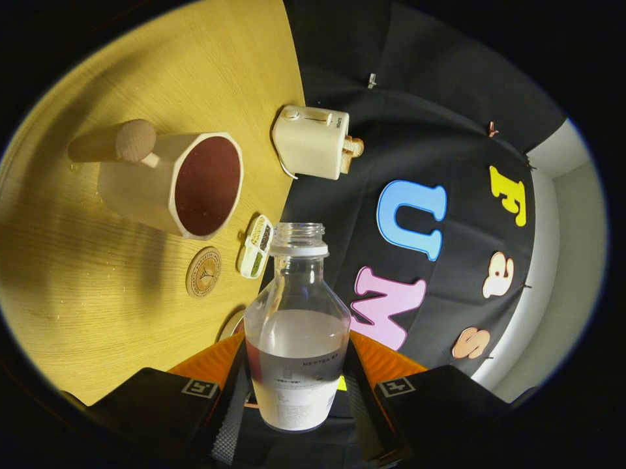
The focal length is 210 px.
Query: Depth estimate for the cream toaster at 312,142, please.
Result: 410 mm.
Query: Checking: how far is the cream cup at 174,182 from my camera right now?
Result: 79 mm.
Query: how about the round wooden coaster at 203,271, is it farther than 480 mm from the camera
Result: No.
Query: Work out whether the small divided box at 256,246 or pixel 439,342 is the more distant one.
Result: Pixel 439,342.
